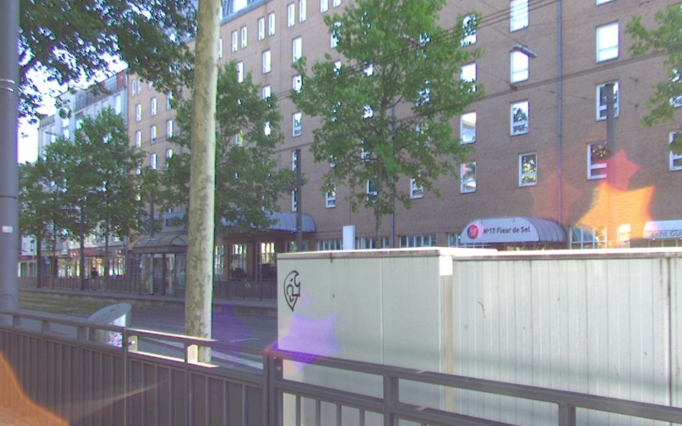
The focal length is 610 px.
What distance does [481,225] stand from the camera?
3043 cm

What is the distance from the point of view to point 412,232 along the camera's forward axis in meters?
37.5

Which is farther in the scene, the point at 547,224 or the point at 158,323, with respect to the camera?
the point at 547,224

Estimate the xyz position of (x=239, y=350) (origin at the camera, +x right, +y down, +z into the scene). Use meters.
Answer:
(-2.11, 2.80, 12.89)

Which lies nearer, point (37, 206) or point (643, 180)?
point (643, 180)

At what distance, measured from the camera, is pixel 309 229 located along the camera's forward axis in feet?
145

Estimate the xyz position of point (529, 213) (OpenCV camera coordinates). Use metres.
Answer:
(9.89, 0.02, 31.56)

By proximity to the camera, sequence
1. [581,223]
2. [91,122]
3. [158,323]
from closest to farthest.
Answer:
[158,323], [581,223], [91,122]

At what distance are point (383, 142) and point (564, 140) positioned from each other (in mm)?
13925

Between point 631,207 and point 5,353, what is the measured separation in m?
27.6

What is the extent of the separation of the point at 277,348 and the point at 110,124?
32861 millimetres

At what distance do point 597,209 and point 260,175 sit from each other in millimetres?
16848

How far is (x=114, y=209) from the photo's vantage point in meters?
38.1

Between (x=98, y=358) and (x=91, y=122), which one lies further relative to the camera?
(x=91, y=122)

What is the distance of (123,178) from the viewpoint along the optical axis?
40.2 metres

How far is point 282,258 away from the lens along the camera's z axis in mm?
3113

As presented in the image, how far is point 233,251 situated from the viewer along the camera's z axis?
2068 inches

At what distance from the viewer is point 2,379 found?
5931mm

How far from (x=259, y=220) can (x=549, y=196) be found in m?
14.6

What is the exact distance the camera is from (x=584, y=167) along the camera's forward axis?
2955 centimetres

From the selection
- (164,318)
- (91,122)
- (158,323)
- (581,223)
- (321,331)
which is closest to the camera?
(321,331)

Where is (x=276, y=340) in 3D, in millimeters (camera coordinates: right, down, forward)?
(-1504, 2922, 14307)

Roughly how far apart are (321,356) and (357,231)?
97.5 ft
